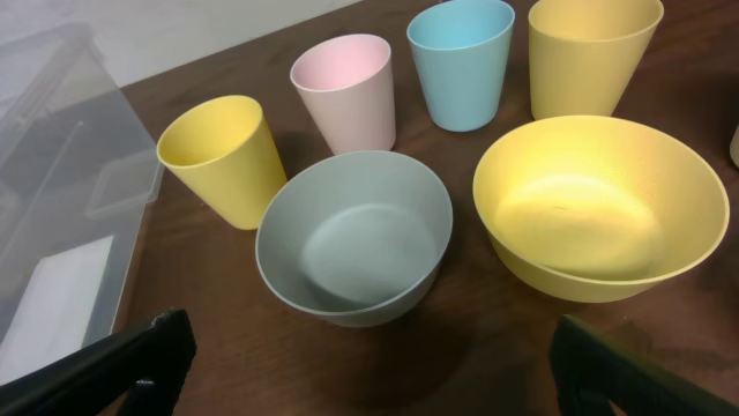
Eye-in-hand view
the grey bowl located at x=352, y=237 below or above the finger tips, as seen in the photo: above
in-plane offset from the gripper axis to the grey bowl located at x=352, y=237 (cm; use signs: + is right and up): [-1.1, -6.1]
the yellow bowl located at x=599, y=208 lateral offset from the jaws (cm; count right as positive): +15.0
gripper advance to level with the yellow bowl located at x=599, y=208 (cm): 14.7
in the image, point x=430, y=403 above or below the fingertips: below
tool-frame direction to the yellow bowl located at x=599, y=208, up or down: down
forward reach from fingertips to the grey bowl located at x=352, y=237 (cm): 16.5
